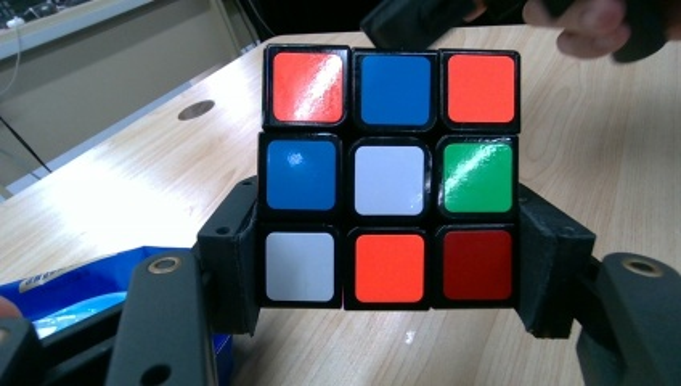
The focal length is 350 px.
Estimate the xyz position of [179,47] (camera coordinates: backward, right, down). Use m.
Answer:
(-1.573, -0.731, -0.661)

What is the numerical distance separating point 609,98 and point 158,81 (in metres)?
1.668

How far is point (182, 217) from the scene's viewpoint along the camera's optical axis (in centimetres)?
27.4

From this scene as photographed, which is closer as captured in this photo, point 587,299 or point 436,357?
point 587,299

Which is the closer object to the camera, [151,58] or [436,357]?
[436,357]

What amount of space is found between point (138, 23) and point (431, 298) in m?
1.734

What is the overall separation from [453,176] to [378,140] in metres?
0.018

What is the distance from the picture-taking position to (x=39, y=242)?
296 millimetres

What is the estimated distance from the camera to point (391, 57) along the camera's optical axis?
7.5 cm

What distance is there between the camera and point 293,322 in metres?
0.182

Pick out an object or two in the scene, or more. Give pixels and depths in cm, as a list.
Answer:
- cube (389, 179): 7.7 cm

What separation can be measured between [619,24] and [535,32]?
0.805 ft

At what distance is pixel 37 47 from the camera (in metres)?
1.172

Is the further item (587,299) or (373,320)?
(373,320)

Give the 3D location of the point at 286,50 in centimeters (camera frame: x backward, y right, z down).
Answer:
(-7.6, -1.2, -3.1)

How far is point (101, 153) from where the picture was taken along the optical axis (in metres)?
0.410

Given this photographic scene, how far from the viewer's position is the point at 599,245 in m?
0.174

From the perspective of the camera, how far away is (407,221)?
0.077 m
